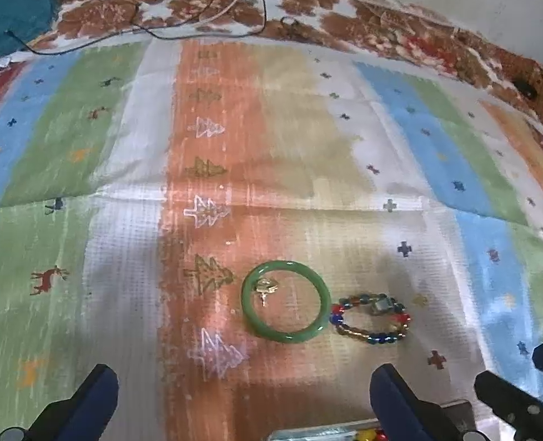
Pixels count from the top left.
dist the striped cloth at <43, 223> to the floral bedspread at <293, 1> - 29.7 inches
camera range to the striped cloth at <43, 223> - 10.5 inches
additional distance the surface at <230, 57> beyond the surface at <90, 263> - 10.3 inches
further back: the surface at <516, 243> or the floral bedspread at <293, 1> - The floral bedspread at <293, 1>
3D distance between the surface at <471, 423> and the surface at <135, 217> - 12.2 inches
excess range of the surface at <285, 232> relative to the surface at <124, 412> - 5.0 inches
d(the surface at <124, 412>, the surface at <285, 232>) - 7.9 inches
